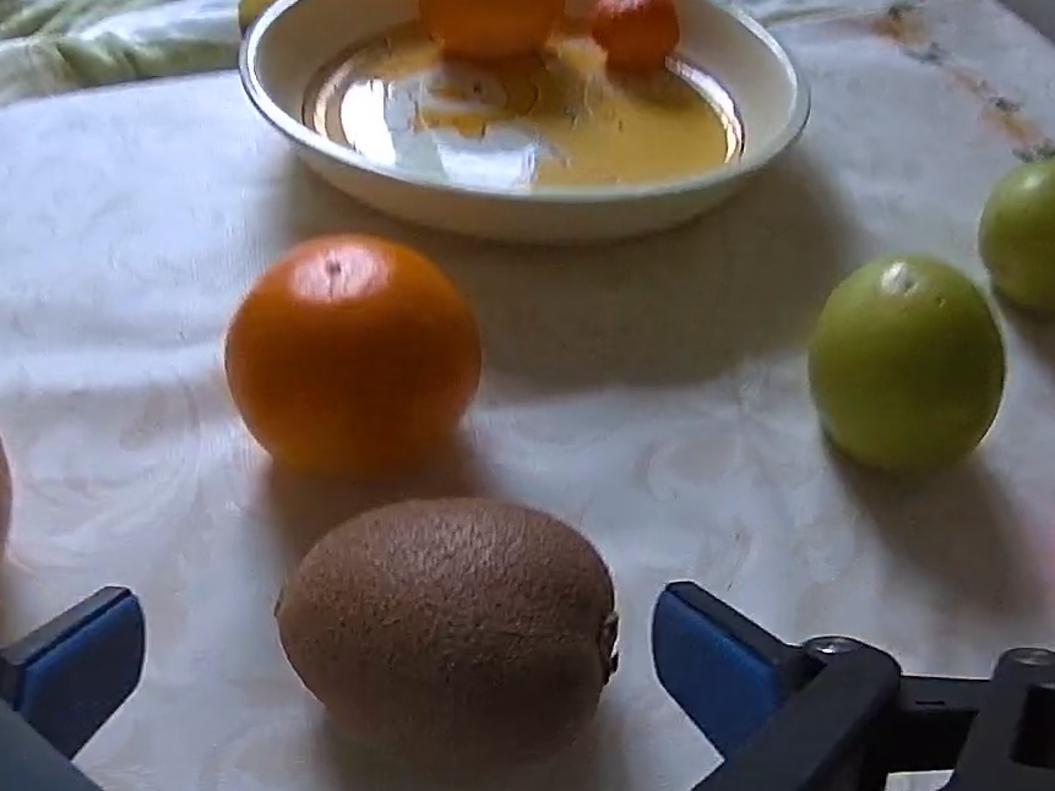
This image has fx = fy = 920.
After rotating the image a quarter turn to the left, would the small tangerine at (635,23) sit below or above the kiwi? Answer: above
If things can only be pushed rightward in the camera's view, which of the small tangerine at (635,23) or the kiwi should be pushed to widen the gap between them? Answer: the small tangerine
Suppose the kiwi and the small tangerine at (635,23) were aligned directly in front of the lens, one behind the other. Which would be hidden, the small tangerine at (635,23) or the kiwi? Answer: the small tangerine
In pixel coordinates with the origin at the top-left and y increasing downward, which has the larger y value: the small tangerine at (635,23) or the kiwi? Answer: the kiwi
